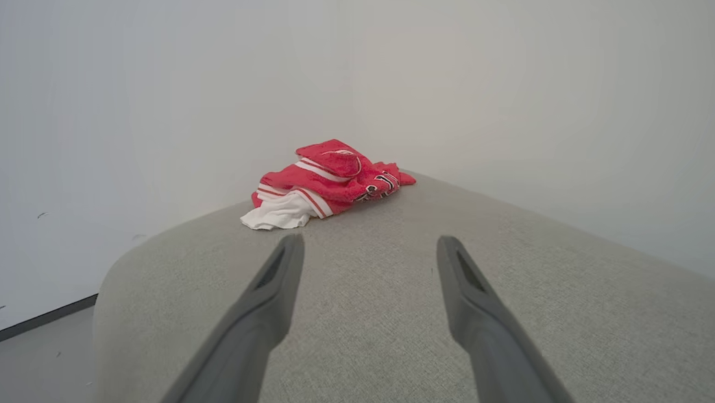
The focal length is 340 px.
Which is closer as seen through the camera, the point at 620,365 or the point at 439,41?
the point at 620,365

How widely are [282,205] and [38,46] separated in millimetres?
706

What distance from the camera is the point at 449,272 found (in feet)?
0.31

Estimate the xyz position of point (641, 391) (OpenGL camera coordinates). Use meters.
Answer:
(0.175, -0.118, -0.204)

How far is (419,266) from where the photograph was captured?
1.124 feet

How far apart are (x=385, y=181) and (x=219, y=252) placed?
0.23m

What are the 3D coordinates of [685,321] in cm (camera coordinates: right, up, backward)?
(25.2, -9.3, -24.9)

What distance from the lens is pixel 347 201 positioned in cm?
44.7

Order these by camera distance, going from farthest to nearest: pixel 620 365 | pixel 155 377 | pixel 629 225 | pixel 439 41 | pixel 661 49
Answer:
pixel 439 41 → pixel 629 225 → pixel 661 49 → pixel 155 377 → pixel 620 365

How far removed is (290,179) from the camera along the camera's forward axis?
460 millimetres

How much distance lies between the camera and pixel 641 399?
0.20 m

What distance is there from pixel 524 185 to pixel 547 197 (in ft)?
0.14

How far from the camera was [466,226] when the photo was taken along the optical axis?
0.40m

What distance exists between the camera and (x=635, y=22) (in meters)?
0.40

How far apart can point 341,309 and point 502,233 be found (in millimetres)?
207

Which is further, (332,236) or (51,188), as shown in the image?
(51,188)

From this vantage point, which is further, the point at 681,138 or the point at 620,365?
the point at 681,138

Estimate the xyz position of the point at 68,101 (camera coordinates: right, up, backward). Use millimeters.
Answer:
(-659, 227, -751)

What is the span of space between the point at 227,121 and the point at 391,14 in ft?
1.74

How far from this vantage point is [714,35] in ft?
1.13

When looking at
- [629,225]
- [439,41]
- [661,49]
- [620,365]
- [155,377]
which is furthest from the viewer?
[439,41]

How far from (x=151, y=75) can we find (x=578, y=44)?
90.1 centimetres

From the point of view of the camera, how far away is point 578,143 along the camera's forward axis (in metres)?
0.51
